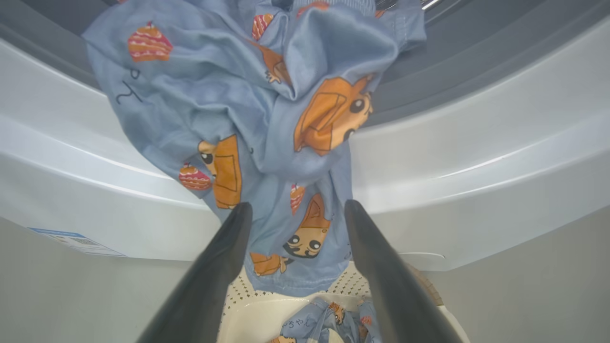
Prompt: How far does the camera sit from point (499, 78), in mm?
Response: The camera is 105 millimetres from point (499, 78).

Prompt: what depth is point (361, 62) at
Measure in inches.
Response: 3.5 inches, roughly.

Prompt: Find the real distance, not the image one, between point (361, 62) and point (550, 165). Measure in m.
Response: Just about 0.137 metres.

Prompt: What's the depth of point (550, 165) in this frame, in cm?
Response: 13.2 centimetres.

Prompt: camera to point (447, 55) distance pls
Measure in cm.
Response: Roughly 10.2 centimetres from the viewpoint.

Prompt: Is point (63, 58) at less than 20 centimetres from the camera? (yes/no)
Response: Yes

